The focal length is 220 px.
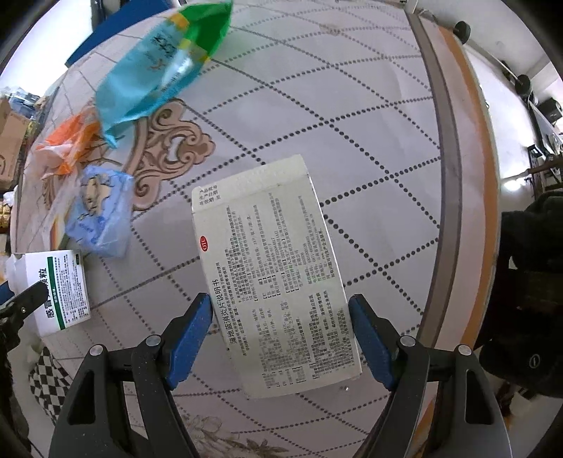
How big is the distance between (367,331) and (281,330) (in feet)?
0.155

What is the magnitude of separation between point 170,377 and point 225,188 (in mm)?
98

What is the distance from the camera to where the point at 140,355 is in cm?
5.7

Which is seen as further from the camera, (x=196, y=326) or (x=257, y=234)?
(x=257, y=234)

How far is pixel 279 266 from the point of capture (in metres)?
0.111

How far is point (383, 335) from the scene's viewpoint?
0.071 m

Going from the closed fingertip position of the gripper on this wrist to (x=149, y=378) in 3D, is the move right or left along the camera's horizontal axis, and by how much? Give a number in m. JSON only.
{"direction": "left", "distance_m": 0.040}

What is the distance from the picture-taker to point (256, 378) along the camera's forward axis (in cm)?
11.6

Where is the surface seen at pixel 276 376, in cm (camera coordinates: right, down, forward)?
(-0.1, 8.4, 11.5)

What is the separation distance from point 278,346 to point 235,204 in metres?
0.082

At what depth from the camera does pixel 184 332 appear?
7.4 centimetres

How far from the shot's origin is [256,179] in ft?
0.386

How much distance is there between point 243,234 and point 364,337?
7.9cm

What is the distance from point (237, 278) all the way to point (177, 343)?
5.0 cm

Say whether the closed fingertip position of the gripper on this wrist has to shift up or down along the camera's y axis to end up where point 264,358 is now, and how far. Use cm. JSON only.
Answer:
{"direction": "down", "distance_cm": 3.4}

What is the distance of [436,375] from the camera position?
0.053 metres

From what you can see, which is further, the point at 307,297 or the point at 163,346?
the point at 307,297

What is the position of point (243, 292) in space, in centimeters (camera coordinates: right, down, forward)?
(-1.8, 2.8, 11.1)

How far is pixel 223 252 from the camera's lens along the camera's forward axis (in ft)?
0.371

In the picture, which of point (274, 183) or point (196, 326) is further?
point (274, 183)

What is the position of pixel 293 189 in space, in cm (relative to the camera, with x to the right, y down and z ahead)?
(0.8, -2.7, 11.6)

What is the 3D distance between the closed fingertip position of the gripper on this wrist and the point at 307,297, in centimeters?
2.5

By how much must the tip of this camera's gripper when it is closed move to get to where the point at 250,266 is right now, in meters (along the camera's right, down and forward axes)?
(-0.016, -0.022, -0.018)

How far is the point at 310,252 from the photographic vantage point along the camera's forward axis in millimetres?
112
